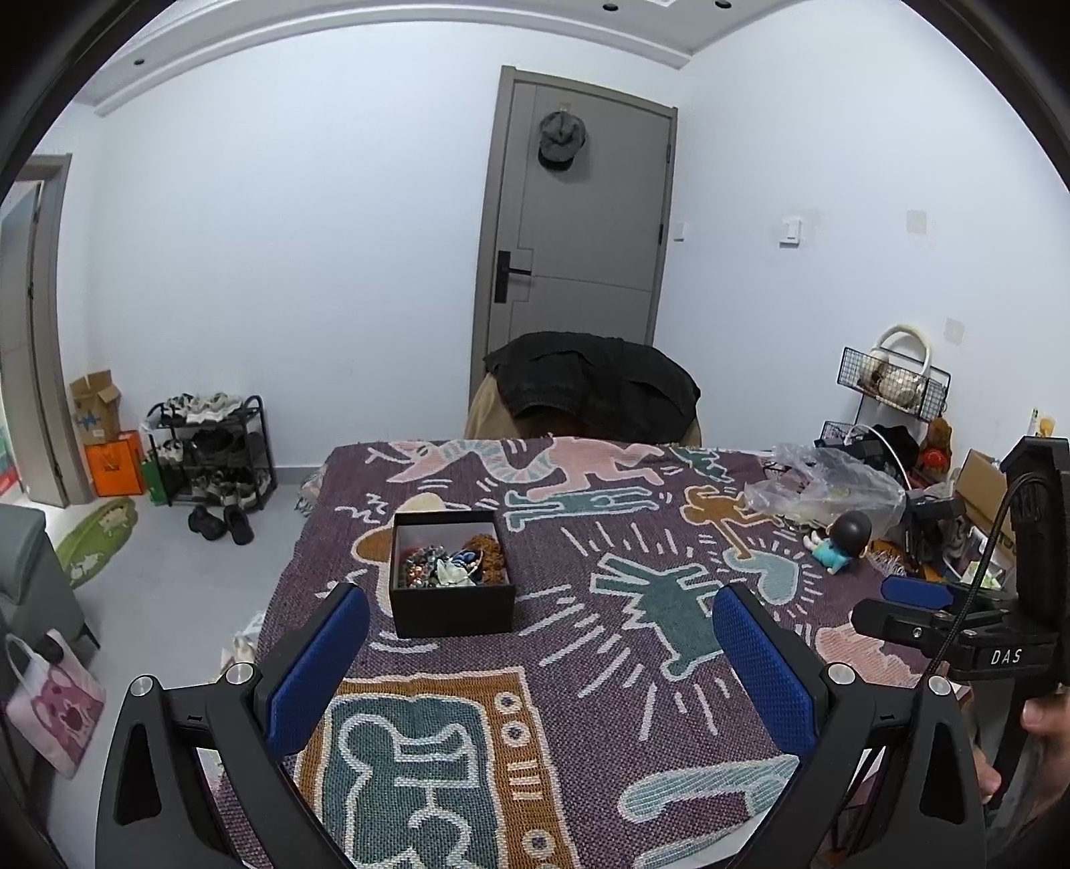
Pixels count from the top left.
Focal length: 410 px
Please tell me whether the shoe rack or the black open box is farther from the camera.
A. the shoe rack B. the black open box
A.

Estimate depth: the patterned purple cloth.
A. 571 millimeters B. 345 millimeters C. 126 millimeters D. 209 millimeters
B.

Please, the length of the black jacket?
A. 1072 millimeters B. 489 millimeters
B.

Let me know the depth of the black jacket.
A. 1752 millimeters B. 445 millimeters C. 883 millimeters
C.

